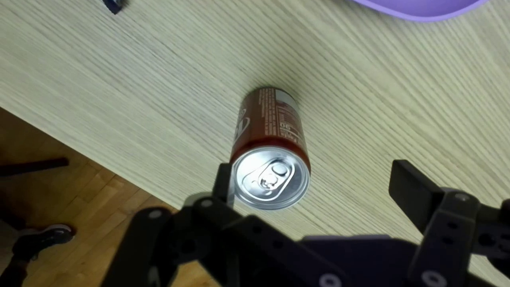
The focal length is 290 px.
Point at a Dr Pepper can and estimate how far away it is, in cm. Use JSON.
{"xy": [269, 160], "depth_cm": 18.6}
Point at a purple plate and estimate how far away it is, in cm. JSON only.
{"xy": [415, 13], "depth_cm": 20.9}
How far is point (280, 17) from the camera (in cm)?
23.8
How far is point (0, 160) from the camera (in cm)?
125.4
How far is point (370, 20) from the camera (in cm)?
23.7
